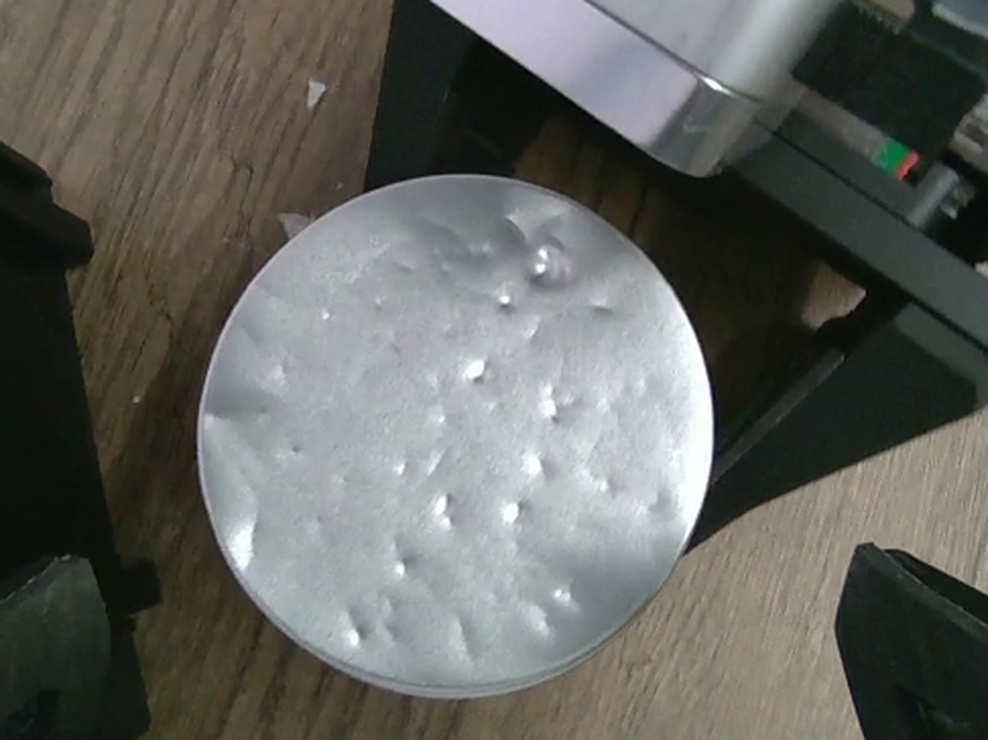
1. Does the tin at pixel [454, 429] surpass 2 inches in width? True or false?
true
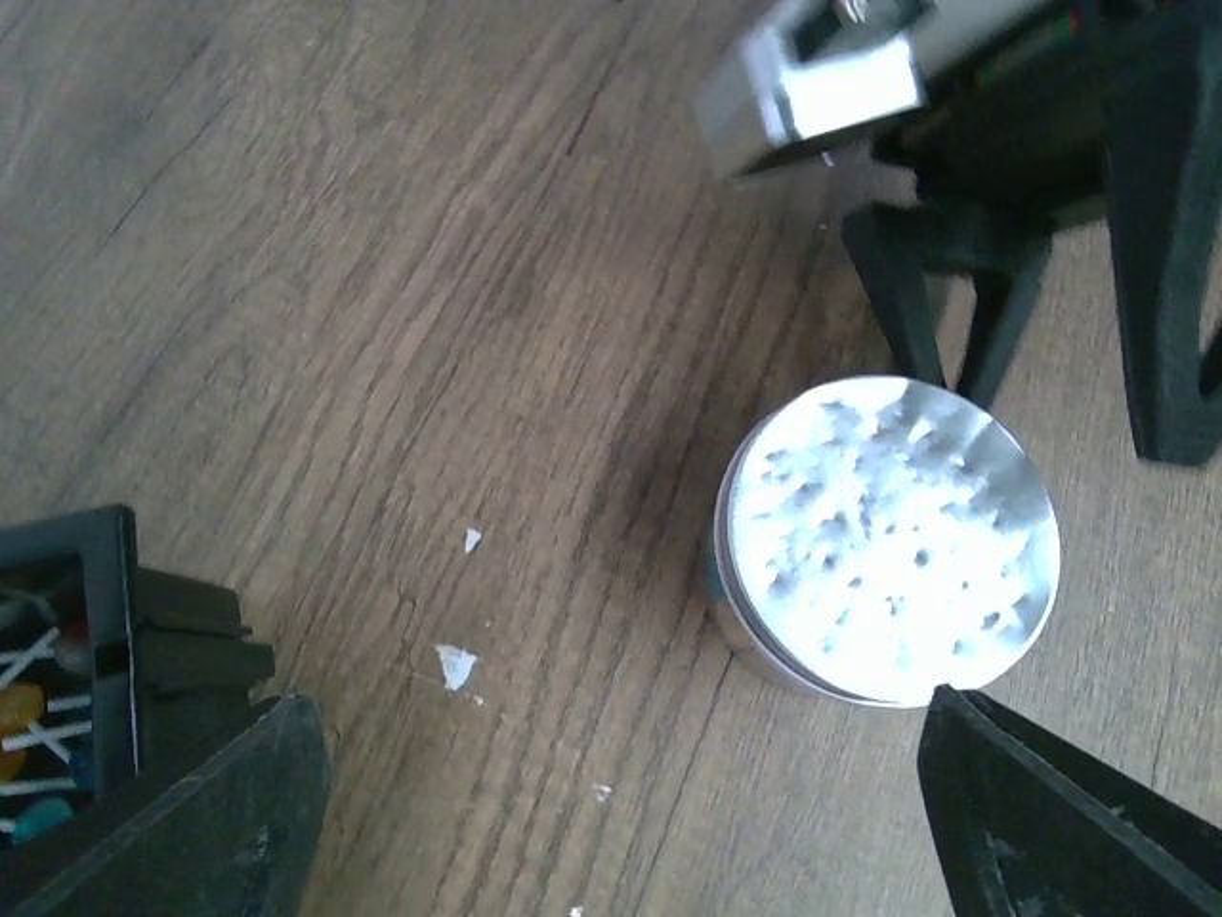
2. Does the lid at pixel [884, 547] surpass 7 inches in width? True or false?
false
